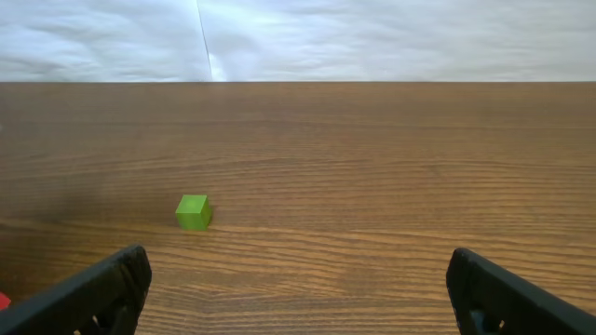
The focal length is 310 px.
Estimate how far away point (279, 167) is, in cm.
40.7
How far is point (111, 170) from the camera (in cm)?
41.3
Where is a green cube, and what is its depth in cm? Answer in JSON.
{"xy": [192, 213], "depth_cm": 31.5}
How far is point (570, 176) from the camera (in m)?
0.374
